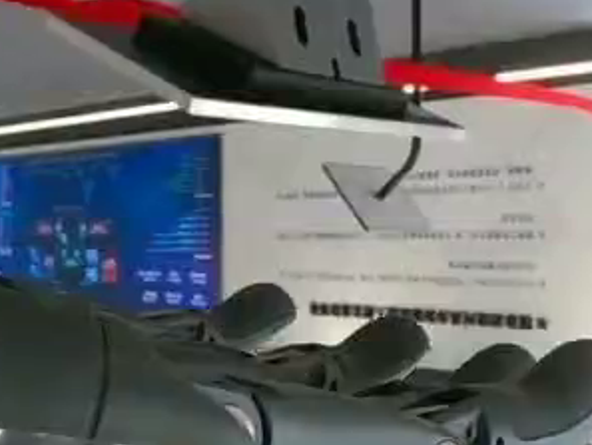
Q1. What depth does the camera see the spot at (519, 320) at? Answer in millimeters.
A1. 5116 millimeters

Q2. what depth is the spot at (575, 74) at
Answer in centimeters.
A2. 494.3 centimeters

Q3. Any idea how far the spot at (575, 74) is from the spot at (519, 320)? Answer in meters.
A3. 1.498 meters

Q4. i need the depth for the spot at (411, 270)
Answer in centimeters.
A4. 538.7 centimeters

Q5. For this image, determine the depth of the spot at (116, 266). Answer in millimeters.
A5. 6116 millimeters

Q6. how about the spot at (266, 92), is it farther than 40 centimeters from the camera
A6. yes

